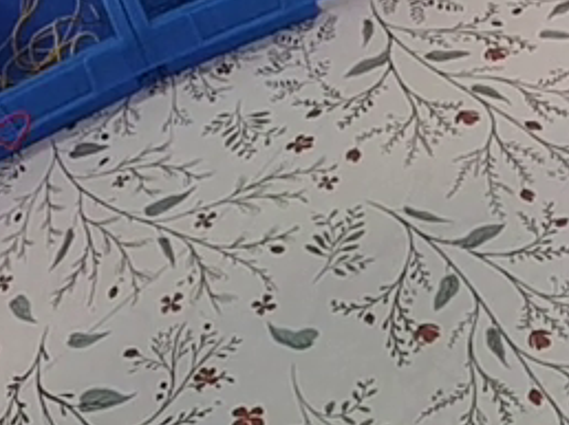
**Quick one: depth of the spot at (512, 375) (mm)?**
316 mm.

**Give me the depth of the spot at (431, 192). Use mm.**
414 mm.

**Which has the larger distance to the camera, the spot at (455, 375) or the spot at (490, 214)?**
The spot at (490, 214).

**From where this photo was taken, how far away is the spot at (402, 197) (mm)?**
417 mm.

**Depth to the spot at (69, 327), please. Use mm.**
414 mm.

